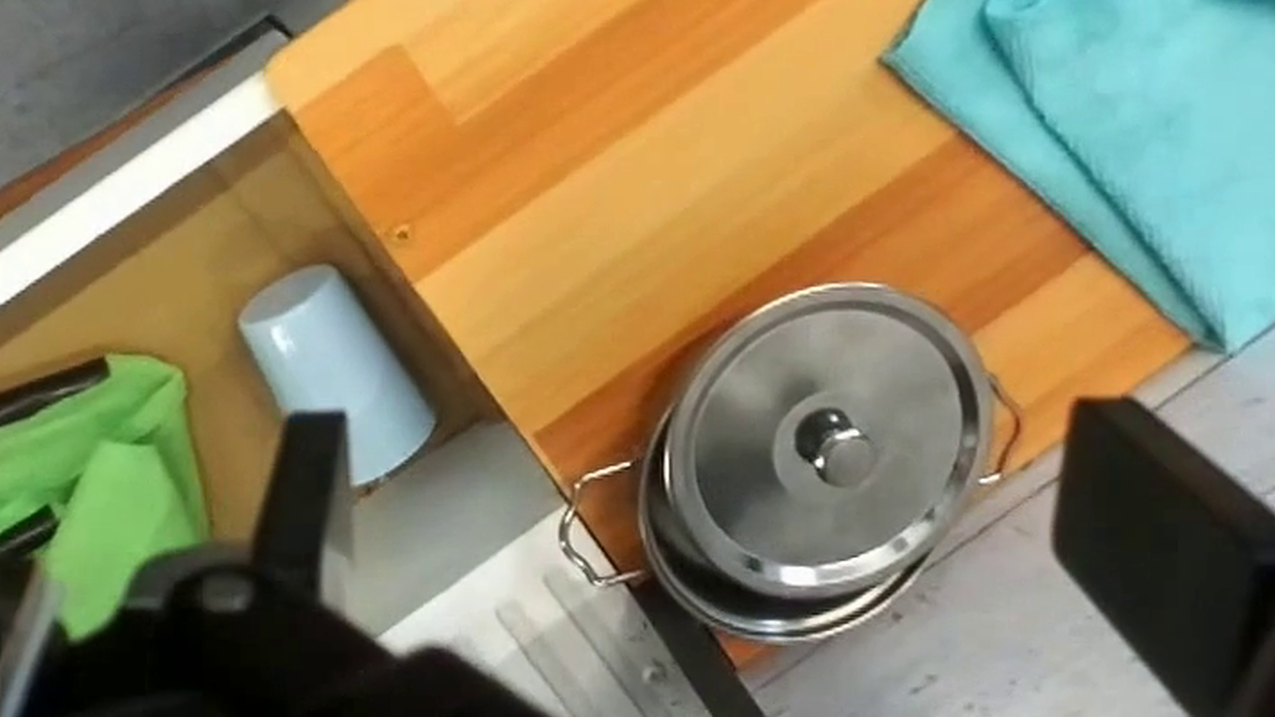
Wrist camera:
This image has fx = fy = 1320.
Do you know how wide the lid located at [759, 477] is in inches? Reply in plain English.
The breadth of the lid located at [759, 477] is about 3.8 in.

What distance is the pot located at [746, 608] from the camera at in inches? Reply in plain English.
The camera sees the pot located at [746, 608] at a depth of 15.4 in.

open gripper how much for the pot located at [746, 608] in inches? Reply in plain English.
From the image, the width of the pot located at [746, 608] is estimated at 4.5 in.

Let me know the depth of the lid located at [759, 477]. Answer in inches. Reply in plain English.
Relative to the camera, the lid located at [759, 477] sits at a depth of 15.0 in.

